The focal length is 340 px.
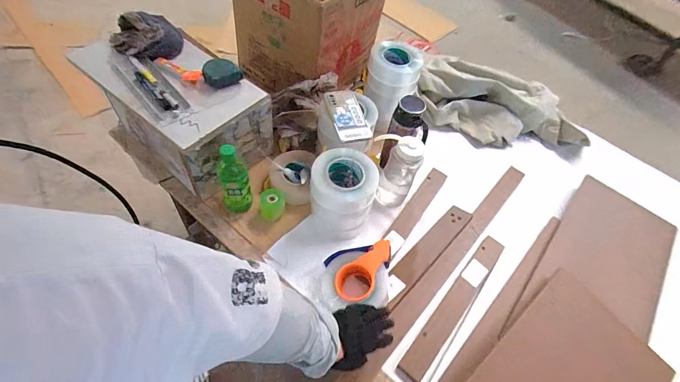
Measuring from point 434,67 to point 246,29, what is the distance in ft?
1.960

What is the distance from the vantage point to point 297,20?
887 mm

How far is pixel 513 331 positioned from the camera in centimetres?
64.7

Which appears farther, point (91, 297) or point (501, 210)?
point (501, 210)

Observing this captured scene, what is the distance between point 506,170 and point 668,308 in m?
0.486

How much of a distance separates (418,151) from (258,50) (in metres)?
0.596

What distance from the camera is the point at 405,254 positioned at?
0.807 metres

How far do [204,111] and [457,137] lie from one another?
72.2 cm

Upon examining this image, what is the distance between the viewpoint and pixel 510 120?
1.045 m

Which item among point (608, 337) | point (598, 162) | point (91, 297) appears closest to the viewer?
point (91, 297)

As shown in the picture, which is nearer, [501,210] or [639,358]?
[639,358]

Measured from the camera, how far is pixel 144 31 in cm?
77.8

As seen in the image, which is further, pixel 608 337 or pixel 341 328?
pixel 608 337

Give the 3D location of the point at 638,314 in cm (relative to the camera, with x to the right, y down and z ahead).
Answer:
(65.0, 26.9, 74.8)

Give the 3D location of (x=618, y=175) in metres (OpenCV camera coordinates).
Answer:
(0.831, -0.046, 1.026)

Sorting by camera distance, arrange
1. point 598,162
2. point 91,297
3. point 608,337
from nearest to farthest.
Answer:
point 91,297, point 608,337, point 598,162

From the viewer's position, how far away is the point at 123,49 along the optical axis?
2.536ft

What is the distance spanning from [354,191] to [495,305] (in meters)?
0.403

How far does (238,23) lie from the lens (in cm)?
98.4

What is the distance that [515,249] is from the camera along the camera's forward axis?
2.775 ft

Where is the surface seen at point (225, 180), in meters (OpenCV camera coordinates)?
(-0.249, -0.022, 0.748)

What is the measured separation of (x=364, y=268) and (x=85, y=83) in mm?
2086

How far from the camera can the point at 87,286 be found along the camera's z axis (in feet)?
0.557
